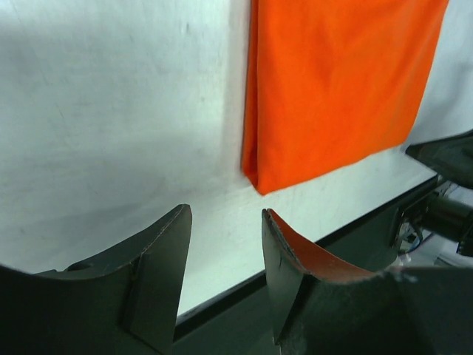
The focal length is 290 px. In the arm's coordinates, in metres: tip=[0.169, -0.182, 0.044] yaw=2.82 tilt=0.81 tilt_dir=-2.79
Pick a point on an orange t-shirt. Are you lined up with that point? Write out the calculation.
Orange t-shirt: pixel (338, 68)
Where the gripper would land if it went straight down: (193, 192)
Error right in the image: about 0.108 m
Error up in the image: about 0.066 m
Image right, in the arm's axes = (cos(yaw), sin(yaw)) = (cos(2.82), sin(2.82)) = (-0.949, 0.316)
Image up, in the arm's axes = (-sin(yaw), cos(yaw)) = (-0.316, -0.949)
Move = error right * image right + error up * image up = 0.108 * (-0.949, 0.316) + 0.066 * (-0.316, -0.949) = (-0.123, -0.029) m
New position = tip + move = (0.169, -0.182) + (-0.123, -0.029) = (0.046, -0.211) m
Distance to move = sqrt((-0.123)^2 + (-0.029)^2) = 0.126 m
Lined up (within 0.02 m)? 0.126 >= 0.02, so no
